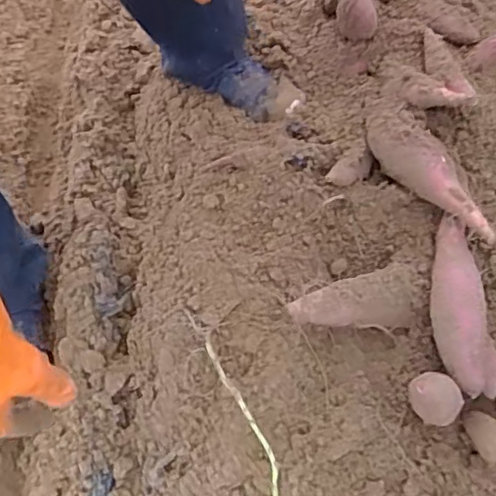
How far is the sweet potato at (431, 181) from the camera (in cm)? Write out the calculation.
Edges: (370, 112), (495, 239)
Real size ≈ 22.1 cm
Size in pixels = √((495 − 370)² + (239 − 112)²) = 178 px
Focal length ≈ 570 px
Depth = focal length × real size / size in pixels = 570 × 22.1 / 178 = 70.8 cm
